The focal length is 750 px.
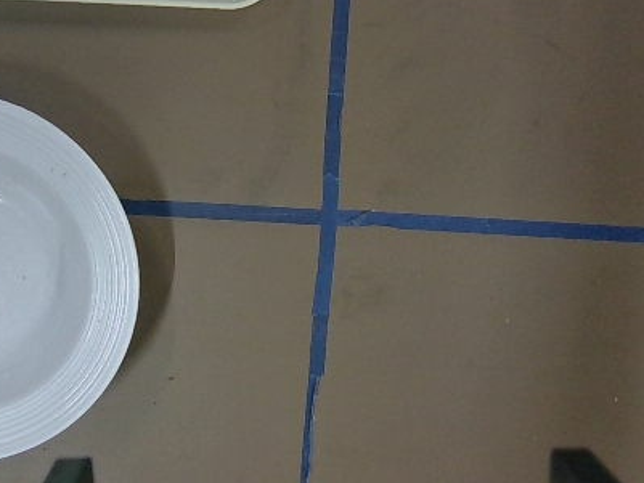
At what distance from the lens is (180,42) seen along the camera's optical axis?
0.442 m

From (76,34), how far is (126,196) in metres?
0.103

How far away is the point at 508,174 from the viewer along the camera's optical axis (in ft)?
1.553

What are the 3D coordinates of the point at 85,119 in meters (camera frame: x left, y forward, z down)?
(0.144, 0.445, -0.075)

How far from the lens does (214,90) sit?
0.449 meters

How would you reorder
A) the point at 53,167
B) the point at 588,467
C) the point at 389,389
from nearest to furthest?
the point at 588,467, the point at 53,167, the point at 389,389

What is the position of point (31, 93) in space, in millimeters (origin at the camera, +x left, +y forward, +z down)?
(177, 440, -90)

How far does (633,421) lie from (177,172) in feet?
1.096

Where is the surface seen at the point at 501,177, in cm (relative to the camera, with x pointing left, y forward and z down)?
(-11.1, 47.3, -4.0)

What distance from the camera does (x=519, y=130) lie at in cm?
46.9

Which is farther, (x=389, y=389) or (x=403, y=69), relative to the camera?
(x=389, y=389)

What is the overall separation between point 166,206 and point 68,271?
2.82 inches

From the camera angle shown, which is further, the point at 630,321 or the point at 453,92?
the point at 630,321

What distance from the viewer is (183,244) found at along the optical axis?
463 mm

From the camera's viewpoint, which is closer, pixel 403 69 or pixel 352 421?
pixel 403 69

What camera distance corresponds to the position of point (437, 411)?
0.495m

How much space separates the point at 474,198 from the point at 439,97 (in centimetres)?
6.7

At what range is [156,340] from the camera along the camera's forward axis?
472mm

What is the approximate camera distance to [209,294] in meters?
0.470

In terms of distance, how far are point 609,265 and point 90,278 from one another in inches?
12.69

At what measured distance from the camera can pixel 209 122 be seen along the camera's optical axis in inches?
17.80

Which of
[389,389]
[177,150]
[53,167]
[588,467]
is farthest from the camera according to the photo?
[389,389]

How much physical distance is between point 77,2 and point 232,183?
14.3 centimetres
